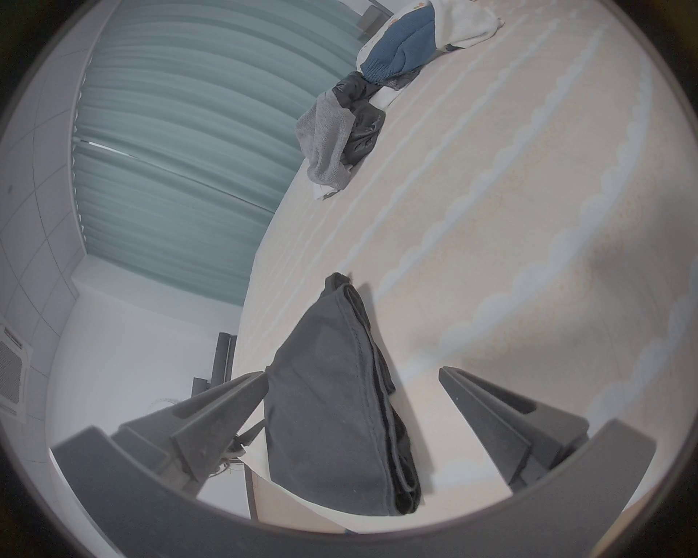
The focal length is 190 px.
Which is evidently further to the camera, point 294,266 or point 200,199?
point 200,199

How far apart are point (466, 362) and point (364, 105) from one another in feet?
1.437

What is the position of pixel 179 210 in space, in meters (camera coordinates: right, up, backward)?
(-1.576, 0.644, -1.323)

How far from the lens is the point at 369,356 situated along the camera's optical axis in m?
0.146

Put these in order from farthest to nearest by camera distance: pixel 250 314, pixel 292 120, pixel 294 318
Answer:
pixel 292 120 > pixel 250 314 > pixel 294 318

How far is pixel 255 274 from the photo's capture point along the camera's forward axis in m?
1.087

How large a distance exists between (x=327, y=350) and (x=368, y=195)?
20.4 centimetres

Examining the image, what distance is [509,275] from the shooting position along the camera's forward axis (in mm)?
89

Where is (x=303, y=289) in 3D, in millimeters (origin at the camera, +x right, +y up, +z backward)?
(-84, -19, -340)

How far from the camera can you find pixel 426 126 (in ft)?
0.603

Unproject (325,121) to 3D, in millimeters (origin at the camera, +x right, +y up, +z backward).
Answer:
(-41, 274, -265)

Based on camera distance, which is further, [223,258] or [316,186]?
[223,258]

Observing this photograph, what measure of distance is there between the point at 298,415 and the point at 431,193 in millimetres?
289

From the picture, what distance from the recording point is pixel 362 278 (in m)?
0.205

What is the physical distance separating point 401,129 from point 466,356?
30.2 centimetres

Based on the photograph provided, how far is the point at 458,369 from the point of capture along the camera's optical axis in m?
0.080

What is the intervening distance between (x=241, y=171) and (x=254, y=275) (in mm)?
877

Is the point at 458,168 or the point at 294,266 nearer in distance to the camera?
the point at 458,168

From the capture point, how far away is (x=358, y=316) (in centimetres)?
17.1

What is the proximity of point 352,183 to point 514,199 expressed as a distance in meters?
0.263

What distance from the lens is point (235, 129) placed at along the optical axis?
1.001 m

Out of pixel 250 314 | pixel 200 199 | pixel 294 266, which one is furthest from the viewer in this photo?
pixel 200 199

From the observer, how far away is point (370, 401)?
12.7cm
